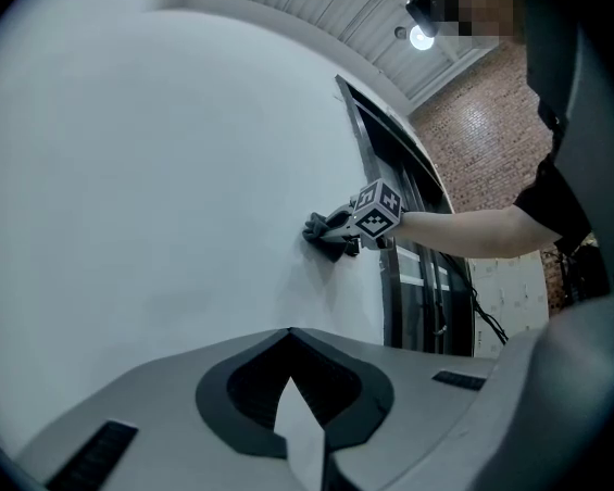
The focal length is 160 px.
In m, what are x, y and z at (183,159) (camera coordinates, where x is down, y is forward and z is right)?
(-0.199, 0.288, -0.281)

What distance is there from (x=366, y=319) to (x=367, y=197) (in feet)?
1.122

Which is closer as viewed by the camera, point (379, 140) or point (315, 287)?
point (315, 287)

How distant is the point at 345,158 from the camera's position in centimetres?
63.9

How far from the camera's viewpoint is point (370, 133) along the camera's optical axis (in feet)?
3.891

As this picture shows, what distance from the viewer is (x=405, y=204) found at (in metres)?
1.326

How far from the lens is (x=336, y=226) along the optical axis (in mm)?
397

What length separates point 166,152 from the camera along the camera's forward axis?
26.8cm

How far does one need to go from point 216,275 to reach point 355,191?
541mm

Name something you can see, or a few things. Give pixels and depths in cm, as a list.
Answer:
- cloth [329,249]: 41.9 cm

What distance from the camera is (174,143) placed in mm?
282

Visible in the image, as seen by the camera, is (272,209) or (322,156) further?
(322,156)

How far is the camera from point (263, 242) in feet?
1.121

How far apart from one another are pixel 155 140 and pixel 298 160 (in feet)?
1.317

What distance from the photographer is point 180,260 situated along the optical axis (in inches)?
9.69

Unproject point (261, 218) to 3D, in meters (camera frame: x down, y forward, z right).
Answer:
(-0.060, 0.354, -0.102)

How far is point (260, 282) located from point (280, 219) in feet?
0.510

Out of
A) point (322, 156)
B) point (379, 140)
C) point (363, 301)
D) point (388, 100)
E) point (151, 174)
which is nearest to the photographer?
point (151, 174)
